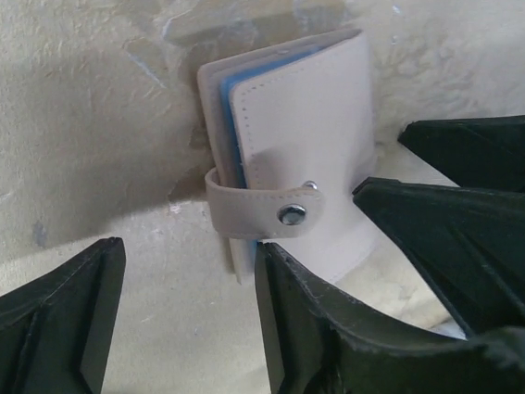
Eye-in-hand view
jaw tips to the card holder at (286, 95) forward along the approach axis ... 0.04 meters
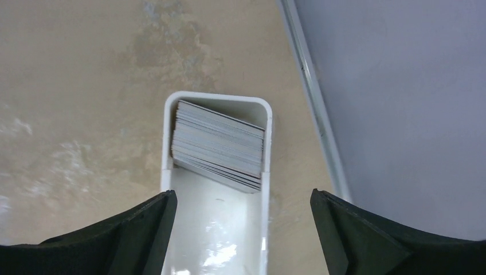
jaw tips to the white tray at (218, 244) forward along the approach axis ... 0.04 meters
